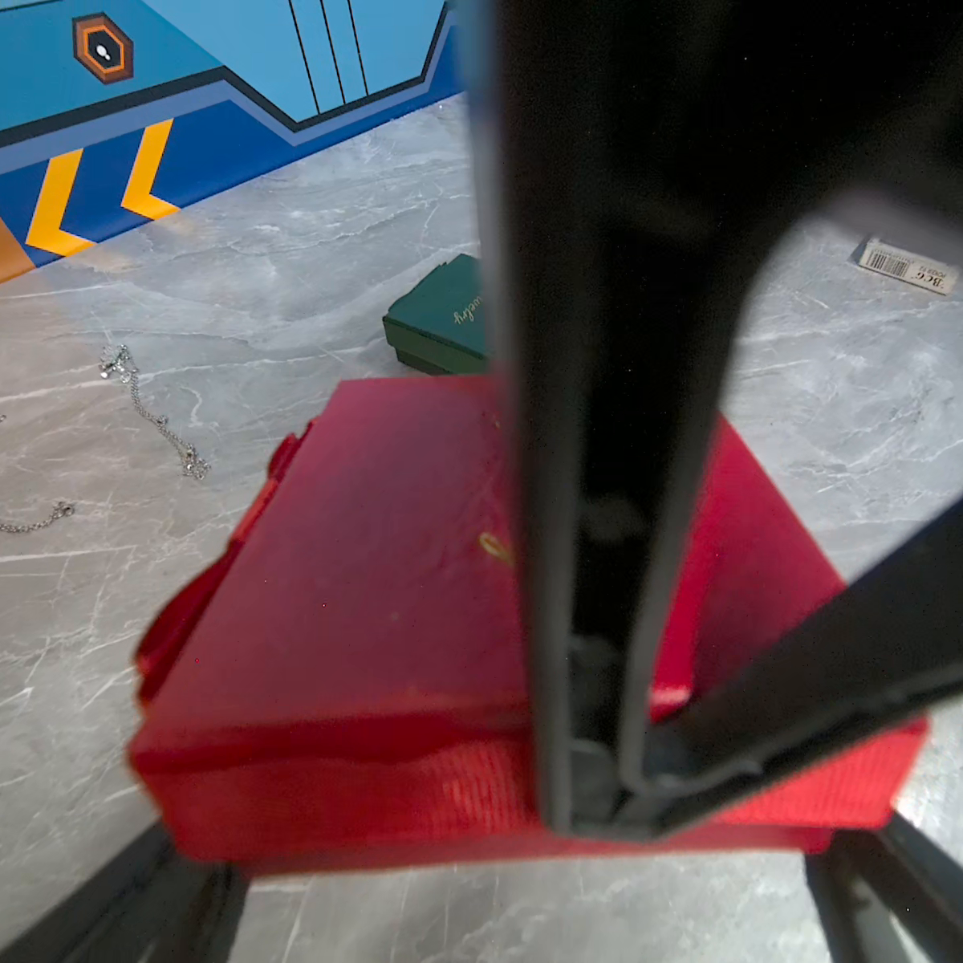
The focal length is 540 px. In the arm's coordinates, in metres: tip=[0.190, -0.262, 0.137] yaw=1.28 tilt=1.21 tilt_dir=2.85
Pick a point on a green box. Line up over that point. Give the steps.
Green box: at (440, 321)
Spot straight below the gripper: (529, 888)
Error right in the picture ~ -0.055 m
Error up in the picture ~ 0.263 m
Picture right, in the arm's axes = (cos(yaw), sin(yaw)) = (cos(1.28), sin(1.28)) = (0.287, 0.958)
Picture up, in the arm's axes = (-sin(yaw), cos(yaw)) = (-0.958, 0.287)
Move = error right * picture right + error up * picture up = -0.055 * (0.287, 0.958) + 0.263 * (-0.958, 0.287) = (-0.268, 0.023) m
Goal = tip + move = (0.190, -0.262) + (-0.268, 0.023) = (-0.078, -0.239) m
Distance to move = sqrt((-0.268)**2 + 0.023**2) = 0.269 m
Lined up before moving (within 0.02 m)? 0.269 >= 0.02, so no
